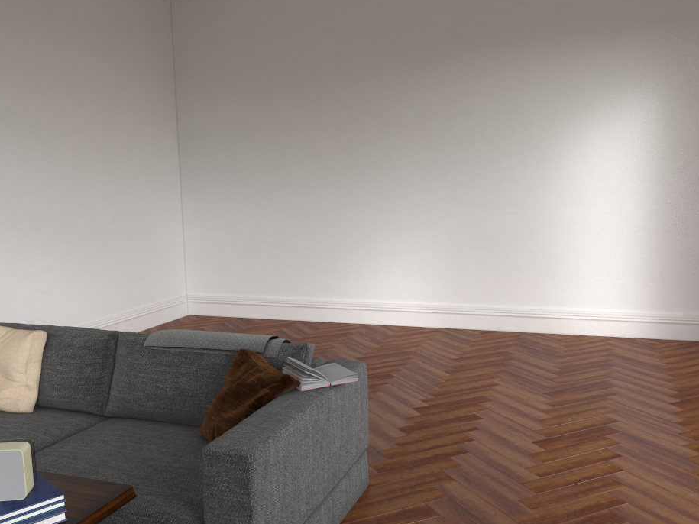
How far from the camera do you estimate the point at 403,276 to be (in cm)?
717

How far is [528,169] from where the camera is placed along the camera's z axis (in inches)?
260

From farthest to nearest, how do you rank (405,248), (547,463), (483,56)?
(405,248)
(483,56)
(547,463)

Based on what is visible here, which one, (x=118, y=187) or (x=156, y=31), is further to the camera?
(x=156, y=31)

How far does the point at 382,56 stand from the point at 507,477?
187 inches

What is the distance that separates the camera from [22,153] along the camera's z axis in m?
5.77

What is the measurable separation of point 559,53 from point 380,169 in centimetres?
206

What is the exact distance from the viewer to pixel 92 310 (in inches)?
260

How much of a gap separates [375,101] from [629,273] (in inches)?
120

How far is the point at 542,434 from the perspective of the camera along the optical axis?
160 inches

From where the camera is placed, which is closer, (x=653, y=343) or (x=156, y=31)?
(x=653, y=343)

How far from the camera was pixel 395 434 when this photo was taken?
4129 mm

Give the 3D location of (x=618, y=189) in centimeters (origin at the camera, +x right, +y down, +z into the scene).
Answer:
(251, -67, 635)

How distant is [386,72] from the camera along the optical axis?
6.97 metres

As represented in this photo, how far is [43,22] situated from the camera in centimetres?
596

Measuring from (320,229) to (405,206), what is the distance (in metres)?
0.99

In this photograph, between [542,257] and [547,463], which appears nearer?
[547,463]

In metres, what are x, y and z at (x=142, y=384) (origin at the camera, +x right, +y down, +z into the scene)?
(-1.04, 0.62, 3.40)

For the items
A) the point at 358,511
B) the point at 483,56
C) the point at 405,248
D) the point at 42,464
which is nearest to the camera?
the point at 42,464

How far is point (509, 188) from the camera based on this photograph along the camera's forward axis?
263 inches

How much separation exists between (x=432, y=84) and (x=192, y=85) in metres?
2.81

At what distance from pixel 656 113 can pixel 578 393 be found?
288 cm

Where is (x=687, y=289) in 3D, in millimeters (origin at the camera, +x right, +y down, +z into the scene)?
(3110, 250, 6248)
